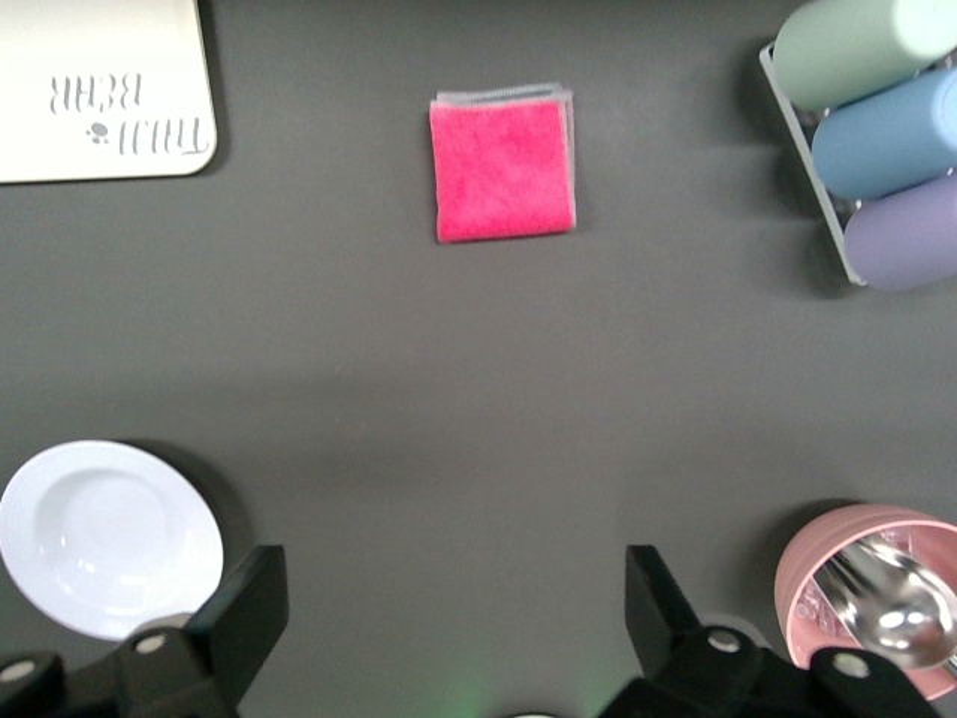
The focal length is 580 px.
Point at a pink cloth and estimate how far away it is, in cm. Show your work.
Position in the image: (503, 148)
Opposite edges: (499, 89), (508, 237)
Size in pixels = √((508 - 499)² + (237 - 89)²) = 148 px
Real size ≈ 12.4 cm
Depth = focal length · real size / size in pixels = 580 · 12.4 / 148 = 48.6 cm
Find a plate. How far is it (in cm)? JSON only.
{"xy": [111, 542], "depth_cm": 59.1}
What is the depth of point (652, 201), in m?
0.514
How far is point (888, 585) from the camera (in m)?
0.550
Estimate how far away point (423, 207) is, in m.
0.516
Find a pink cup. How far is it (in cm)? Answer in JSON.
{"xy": [835, 530], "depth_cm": 51.4}
